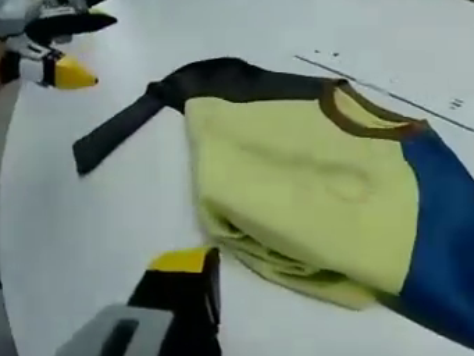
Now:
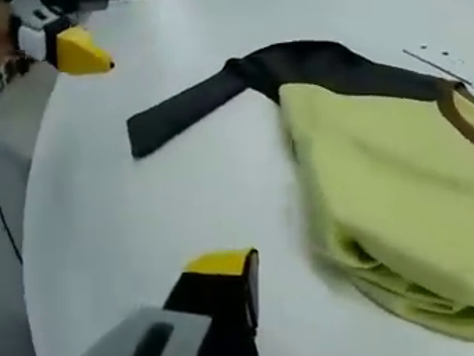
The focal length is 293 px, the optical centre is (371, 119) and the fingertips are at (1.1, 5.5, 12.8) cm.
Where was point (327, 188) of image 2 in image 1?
[210, 182]
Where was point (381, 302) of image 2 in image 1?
[253, 267]
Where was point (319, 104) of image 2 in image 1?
[216, 114]
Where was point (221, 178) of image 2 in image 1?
[143, 184]
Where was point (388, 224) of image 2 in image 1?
[259, 207]
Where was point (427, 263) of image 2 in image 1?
[287, 235]
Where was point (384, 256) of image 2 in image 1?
[251, 230]
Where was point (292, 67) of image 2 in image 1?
[199, 83]
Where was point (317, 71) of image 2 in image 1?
[220, 85]
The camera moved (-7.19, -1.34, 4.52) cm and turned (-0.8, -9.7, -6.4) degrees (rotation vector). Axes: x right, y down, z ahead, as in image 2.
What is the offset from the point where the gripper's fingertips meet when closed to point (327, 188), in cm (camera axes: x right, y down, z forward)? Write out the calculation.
Same point in image 1: (210, 182)
Lens distortion: too large to triangulate
Depth by eye: about 17.7 cm
Right of the camera = (x - centre x) * depth / focal length = (327 - 371) * 17.7 / 293 = -2.7 cm
Down from the camera = (y - centre y) * depth / focal length = (188 - 119) * 17.7 / 293 = 4.2 cm
From the fingertips = (right, down, depth) - fingertips = (-2.7, 4.2, 17.7) - (1.1, 5.5, 12.8) = (-3.8, -1.3, 4.9) cm
If I closed now, would that point be between the fingertips? no
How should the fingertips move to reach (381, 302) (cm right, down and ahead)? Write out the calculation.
Same point in image 1: (253, 267)
Lens distortion: too large to triangulate
Depth by eye: about 15.3 cm
Right of the camera: about 0.6 cm
Down from the camera: about 11.1 cm
From the fingertips = (right, down, depth) - fingertips = (0.6, 11.1, 15.3) - (1.1, 5.5, 12.8) = (-0.5, 5.6, 2.5) cm
If I closed now, would that point be between the fingertips? no
